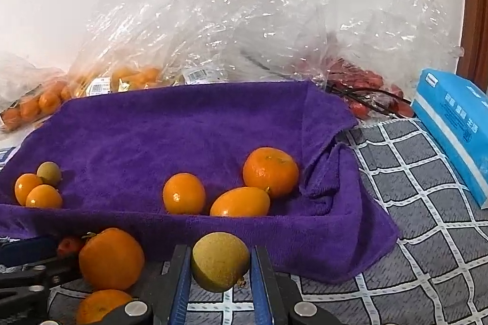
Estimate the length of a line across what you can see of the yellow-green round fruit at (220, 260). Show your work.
True span ≈ 2.4 cm
Opposite edges: (220, 232), (220, 292)
Apparent span = 292 - 232 = 60 px
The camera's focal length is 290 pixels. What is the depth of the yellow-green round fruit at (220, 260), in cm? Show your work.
Distance = focal length * true span / apparent span = 290 * 2.4 / 60 = 11.6 cm
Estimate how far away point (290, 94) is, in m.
0.307
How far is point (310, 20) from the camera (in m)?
0.266
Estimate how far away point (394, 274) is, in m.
0.156
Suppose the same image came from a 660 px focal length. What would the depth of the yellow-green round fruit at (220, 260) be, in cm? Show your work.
Distance = focal length * true span / apparent span = 660 * 2.4 / 60 = 26.4 cm
